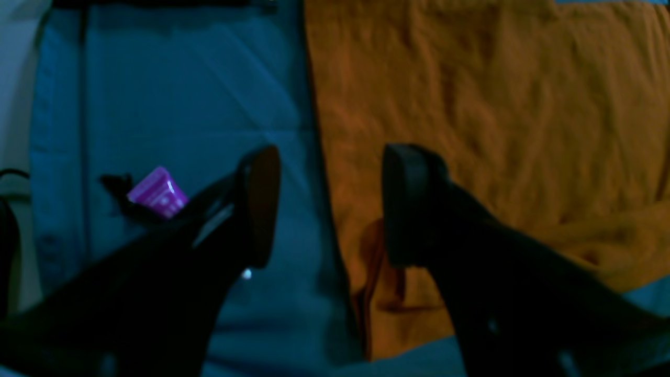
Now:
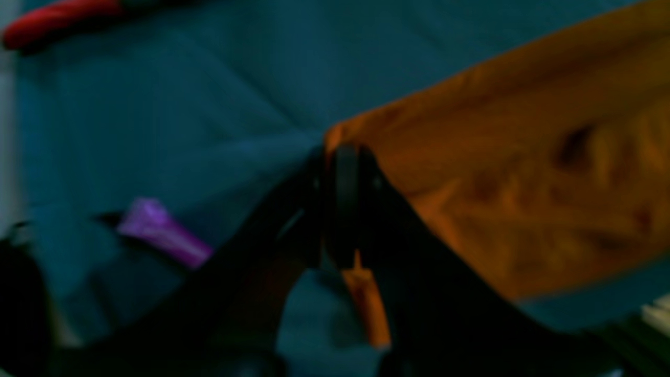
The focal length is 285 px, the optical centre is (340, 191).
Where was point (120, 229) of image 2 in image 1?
[129, 195]
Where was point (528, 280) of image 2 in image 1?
hidden
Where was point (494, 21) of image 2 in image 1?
[483, 83]
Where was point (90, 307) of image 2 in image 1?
[67, 275]
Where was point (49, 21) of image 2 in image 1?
out of view
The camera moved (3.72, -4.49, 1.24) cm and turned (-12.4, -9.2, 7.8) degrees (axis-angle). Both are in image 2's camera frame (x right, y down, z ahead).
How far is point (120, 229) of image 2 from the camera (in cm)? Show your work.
Match in image 1: (129, 195)
Lens distortion: small
Corrected for the turn = (129, 195) rotated by (12.4, 9.2, -7.8) degrees = (189, 159)
Shift in y = 159 - 229 = -70 px
Pixels from centre = 159 - 191 = -32 px
Depth = (focal length · move down - pixels from centre · move ahead) / shift = (285 · (-4.49) - (-32) · 1.24) / (-70) = (-1279.65 - (-39.68)) / (-70) = -1239.97 / (-70) = 17.7 cm
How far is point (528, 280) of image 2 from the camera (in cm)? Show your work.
Match in image 1: hidden, so can't triangulate
Depth by eye ≈ 17.9 cm
